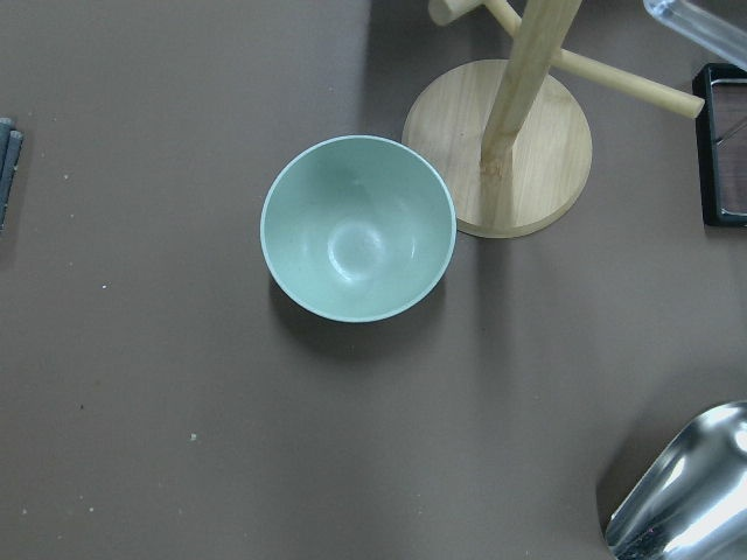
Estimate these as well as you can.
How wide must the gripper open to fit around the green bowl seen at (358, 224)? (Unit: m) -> 0.134 m
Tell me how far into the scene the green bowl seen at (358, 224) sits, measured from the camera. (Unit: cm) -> 41.7 cm
